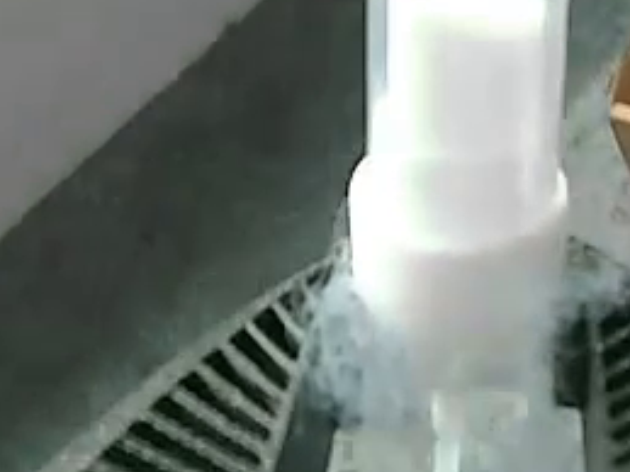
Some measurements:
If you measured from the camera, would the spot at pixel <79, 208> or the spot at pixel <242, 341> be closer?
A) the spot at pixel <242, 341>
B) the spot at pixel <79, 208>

A) the spot at pixel <242, 341>

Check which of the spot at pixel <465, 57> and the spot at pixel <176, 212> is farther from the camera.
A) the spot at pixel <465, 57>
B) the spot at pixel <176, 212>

B) the spot at pixel <176, 212>

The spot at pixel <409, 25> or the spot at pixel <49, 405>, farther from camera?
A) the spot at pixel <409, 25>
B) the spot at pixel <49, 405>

B) the spot at pixel <49, 405>

